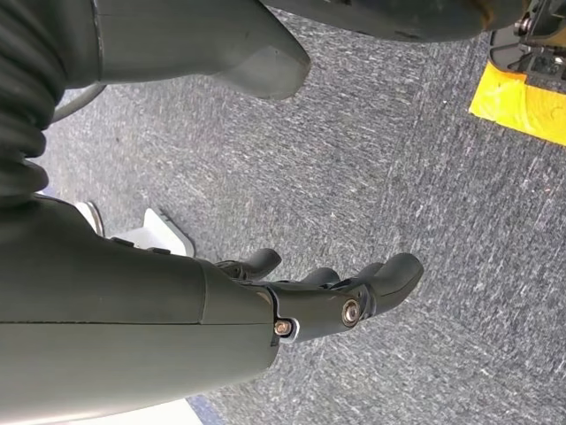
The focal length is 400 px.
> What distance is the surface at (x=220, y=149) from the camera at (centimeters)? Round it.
111 cm.
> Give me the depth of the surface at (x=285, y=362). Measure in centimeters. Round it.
101 cm.
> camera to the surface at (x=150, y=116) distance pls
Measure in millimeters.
1432 mm.
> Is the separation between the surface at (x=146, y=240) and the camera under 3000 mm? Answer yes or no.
Yes.
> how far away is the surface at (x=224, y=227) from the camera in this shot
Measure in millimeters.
1135 mm.
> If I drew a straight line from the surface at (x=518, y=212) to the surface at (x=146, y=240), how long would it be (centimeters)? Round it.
113 cm.
